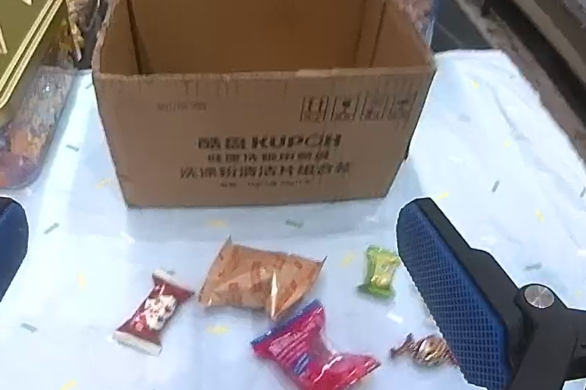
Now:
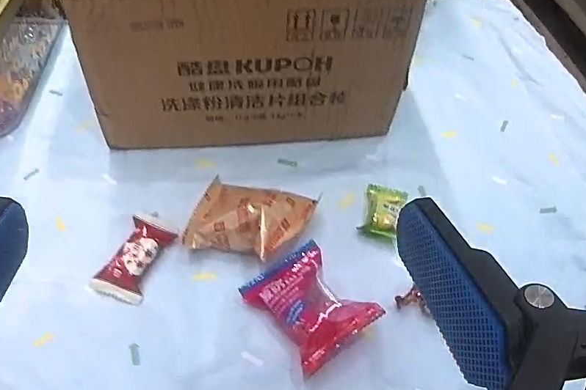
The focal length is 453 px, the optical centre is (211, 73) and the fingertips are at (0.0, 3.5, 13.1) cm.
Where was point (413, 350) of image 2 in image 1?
out of view
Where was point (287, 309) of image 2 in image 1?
[294, 361]
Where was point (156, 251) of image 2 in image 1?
[174, 306]
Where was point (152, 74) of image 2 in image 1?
[173, 146]
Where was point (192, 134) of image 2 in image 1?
[206, 196]
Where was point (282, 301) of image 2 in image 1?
[290, 354]
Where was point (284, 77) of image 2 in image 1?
[296, 151]
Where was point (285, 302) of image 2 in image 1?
[292, 355]
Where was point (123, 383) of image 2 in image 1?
out of view
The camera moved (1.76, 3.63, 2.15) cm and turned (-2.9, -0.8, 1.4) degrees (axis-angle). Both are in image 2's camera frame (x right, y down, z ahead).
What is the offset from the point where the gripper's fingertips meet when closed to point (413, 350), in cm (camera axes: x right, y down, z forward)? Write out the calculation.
Match in image 1: out of view, so can't triangulate
Depth by eye ≈ 22.0 cm
Right of the camera ≈ 12.4 cm
Down from the camera ≈ 17.1 cm
From the fingertips = (right, down, depth) - fingertips = (12.4, 17.1, 22.0) - (0.0, 3.5, 13.1) = (12.4, 13.6, 8.9) cm
Between the fingers? no
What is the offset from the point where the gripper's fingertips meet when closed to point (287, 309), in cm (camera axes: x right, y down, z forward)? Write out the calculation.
Match in image 1: (294, 361)
Lens distortion: too large to triangulate
Depth by eye ≈ 23.2 cm
Right of the camera ≈ 4.3 cm
Down from the camera ≈ 13.6 cm
From the fingertips = (right, down, depth) - fingertips = (4.3, 13.6, 23.2) - (0.0, 3.5, 13.1) = (4.3, 10.1, 10.1) cm
Between the fingers? no
